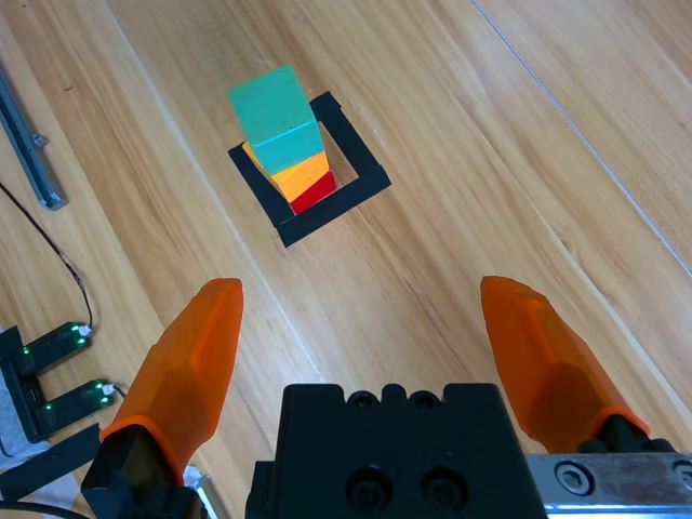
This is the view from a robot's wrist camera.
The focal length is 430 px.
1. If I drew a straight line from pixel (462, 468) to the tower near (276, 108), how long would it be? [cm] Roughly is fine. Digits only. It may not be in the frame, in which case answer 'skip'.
22
